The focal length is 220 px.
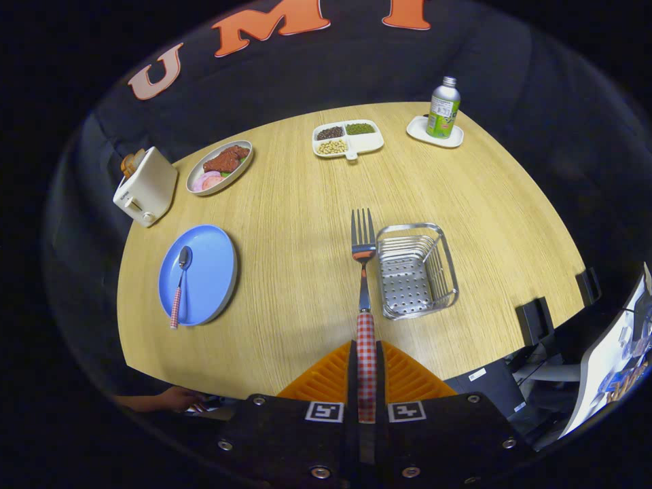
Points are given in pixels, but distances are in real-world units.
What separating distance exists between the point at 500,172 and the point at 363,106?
44.8 centimetres

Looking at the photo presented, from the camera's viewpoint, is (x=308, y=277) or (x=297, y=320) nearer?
(x=297, y=320)

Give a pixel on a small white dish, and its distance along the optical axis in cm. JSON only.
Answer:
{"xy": [418, 132], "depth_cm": 43.3}

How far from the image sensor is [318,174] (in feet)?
1.358

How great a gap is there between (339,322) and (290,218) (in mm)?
209

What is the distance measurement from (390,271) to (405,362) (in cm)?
19.4

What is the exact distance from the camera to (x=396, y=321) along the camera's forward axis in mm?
259

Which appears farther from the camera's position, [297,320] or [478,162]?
[478,162]

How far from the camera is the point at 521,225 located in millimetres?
274

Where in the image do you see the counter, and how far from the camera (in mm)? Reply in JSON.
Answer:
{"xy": [293, 217], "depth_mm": 374}

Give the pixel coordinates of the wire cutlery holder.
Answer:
(417,270)

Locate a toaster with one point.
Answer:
(145, 187)

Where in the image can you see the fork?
(364, 285)

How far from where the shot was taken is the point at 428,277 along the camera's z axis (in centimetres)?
26.9

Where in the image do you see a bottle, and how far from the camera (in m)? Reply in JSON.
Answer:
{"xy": [443, 107], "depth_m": 0.335}

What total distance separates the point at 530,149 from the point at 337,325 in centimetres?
93.4

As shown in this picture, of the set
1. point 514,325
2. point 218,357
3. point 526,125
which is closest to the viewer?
point 514,325

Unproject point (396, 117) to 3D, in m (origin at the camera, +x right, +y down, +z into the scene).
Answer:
(0.168, -0.397, 0.484)

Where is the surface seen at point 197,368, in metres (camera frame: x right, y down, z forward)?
(-0.247, 0.244, 0.289)

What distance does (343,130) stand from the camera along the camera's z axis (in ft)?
1.498

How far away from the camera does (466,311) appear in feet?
0.789

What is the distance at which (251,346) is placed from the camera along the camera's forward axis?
0.289 m

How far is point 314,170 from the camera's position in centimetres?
42.4
